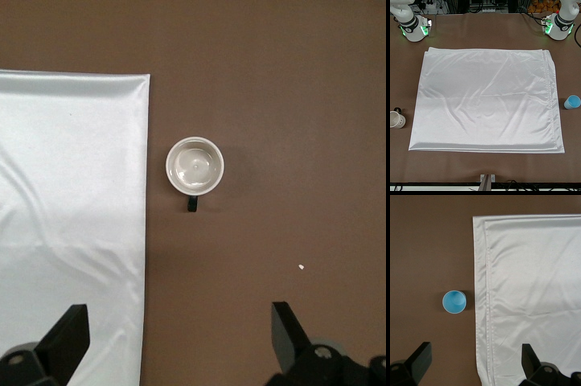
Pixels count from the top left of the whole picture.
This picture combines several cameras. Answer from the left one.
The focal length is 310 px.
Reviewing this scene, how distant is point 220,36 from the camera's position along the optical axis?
575 mm

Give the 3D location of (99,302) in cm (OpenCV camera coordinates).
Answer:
(-18.0, 21.3, 60.6)

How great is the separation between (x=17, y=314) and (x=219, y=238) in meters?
0.423

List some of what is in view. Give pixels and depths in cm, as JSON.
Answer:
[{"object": "mug", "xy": [194, 166], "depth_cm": 58.7}, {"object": "small pale crumb", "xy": [301, 265], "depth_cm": 59.1}]

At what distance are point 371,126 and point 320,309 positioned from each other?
0.364 metres

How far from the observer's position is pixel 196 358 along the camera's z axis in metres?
0.607

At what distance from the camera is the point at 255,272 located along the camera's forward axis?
1.951 feet

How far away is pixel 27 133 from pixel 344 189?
0.610 meters

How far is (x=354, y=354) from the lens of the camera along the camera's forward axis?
0.596 metres

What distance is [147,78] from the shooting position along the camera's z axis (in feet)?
1.907

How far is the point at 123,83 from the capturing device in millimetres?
582

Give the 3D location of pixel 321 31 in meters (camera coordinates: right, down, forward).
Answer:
(0.240, -0.300, 0.568)

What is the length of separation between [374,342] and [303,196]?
1.055ft

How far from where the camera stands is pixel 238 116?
58.2 cm

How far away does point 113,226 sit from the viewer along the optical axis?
598 millimetres
